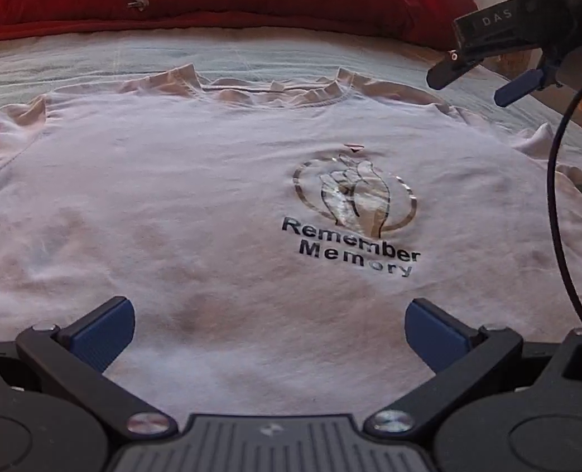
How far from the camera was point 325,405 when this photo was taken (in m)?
0.141

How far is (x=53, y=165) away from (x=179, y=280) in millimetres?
128

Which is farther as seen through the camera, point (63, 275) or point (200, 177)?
point (200, 177)

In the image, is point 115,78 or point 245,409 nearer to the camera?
point 245,409

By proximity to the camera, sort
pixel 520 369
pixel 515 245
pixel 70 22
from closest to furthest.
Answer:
pixel 520 369
pixel 515 245
pixel 70 22

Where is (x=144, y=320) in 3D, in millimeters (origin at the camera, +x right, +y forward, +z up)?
(-57, 156, -34)

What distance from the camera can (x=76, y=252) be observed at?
0.176m

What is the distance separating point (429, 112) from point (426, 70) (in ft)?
0.857

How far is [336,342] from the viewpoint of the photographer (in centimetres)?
16.4

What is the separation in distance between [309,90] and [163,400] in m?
0.336

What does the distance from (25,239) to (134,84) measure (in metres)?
0.238

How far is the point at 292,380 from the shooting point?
0.147 meters

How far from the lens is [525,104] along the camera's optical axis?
0.597 metres

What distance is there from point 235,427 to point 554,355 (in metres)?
0.066

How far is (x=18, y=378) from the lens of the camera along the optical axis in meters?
0.079

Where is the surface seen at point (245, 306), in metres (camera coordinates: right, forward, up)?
(-0.019, 0.171, -0.029)

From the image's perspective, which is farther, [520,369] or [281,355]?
[281,355]

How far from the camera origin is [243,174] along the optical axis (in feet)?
0.820

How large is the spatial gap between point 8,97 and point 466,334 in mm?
427

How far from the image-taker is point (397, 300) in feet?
0.611

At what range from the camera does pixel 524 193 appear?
0.294 m

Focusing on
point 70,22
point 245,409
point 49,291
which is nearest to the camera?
point 245,409

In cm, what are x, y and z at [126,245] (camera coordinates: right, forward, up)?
(-7.8, 18.7, -0.5)
